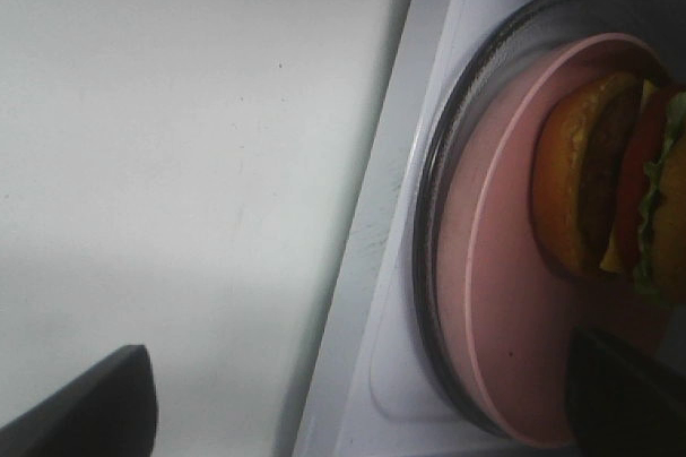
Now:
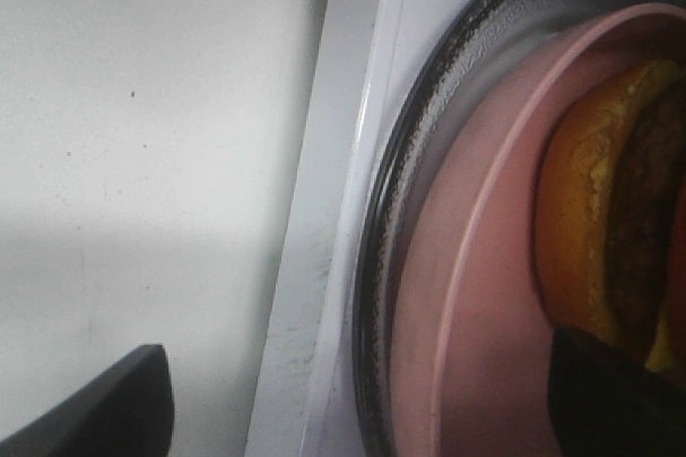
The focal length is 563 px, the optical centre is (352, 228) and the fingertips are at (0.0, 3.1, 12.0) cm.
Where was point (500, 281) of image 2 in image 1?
[506, 210]
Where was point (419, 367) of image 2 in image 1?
[460, 235]
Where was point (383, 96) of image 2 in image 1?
[442, 79]
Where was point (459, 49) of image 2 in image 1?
[493, 52]
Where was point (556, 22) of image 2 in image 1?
[555, 42]
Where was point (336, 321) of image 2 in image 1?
[403, 218]
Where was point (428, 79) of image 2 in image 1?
[473, 69]
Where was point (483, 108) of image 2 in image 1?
[506, 85]
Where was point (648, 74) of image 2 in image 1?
[613, 79]
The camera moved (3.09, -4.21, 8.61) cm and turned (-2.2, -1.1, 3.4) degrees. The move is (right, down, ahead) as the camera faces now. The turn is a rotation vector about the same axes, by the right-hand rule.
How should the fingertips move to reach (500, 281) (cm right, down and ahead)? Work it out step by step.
In image 1: (506, 210)
Lens distortion: small
With the camera's turn undone = (506, 210) rotated by (2.2, 1.1, -3.4) degrees = (516, 179)
Parallax in y = 179 - 281 = -102 px
Pixels from centre = 179 - 228 = -49 px
Depth = (focal length * move down - pixels from centre * move ahead) / parallax = (563 * (-4.21) - (-49) * 8.61) / (-102) = (-2370.23 - (-421.89)) / (-102) = -1948.34 / (-102) = 19.1 cm
Right of the camera = (x - centre x) * depth / focal length = (500 - 352) * 19.1 / 563 = 5.0 cm
Down from the camera = (y - centre y) * depth / focal length = (281 - 228) * 19.1 / 563 = 1.8 cm
Offset = (right, down, depth) - fingertips = (5.0, 1.8, 19.1) - (0.0, 3.1, 12.0) = (5.0, -1.3, 7.1) cm
Would the fingertips close on that exact spot? no
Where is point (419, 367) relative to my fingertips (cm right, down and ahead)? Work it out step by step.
In image 1: (460, 235)
Lens distortion: small
With the camera's turn undone = (460, 235) rotated by (2.2, 1.1, -3.4) degrees = (471, 207)
Parallax in y = 207 - 367 = -160 px
Pixels from centre = 207 - 228 = -21 px
Depth = (focal length * move down - pixels from centre * move ahead) / parallax = (563 * (-4.21) - (-21) * 8.61) / (-160) = (-2370.23 - (-180.81)) / (-160) = -2189.42 / (-160) = 13.7 cm
Right of the camera = (x - centre x) * depth / focal length = (419 - 352) * 13.7 / 563 = 1.6 cm
Down from the camera = (y - centre y) * depth / focal length = (367 - 228) * 13.7 / 563 = 3.4 cm
Offset = (right, down, depth) - fingertips = (1.6, 3.4, 13.7) - (0.0, 3.1, 12.0) = (1.6, 0.3, 1.7) cm
Would the fingertips close on that exact spot? maybe
